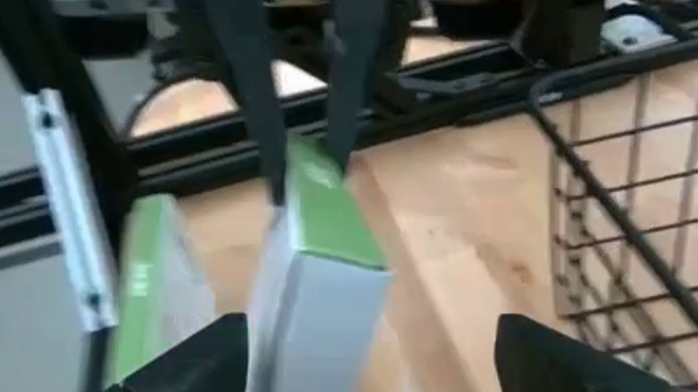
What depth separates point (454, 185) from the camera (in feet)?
1.259

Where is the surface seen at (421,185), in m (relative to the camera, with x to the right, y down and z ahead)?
(0.048, -0.006, 0.389)

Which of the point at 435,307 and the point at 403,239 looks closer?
the point at 435,307

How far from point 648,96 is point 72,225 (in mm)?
405

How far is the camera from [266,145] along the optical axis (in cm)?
16.4

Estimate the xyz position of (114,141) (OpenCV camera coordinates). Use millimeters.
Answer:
(-161, -37, 381)

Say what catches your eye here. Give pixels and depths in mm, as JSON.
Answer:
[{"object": "pale-green strip", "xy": [313, 300], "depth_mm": 103}]

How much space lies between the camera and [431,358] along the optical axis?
285mm

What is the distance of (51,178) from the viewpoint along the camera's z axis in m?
0.337

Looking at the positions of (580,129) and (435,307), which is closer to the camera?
(435,307)

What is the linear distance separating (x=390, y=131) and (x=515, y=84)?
0.321 ft

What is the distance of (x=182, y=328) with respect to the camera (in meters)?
0.253

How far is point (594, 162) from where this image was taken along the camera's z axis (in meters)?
0.382

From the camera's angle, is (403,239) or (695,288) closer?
(695,288)

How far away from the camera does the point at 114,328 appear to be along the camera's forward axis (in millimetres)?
328

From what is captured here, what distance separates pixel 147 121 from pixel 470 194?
0.951 feet

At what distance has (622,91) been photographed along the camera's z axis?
0.437 m
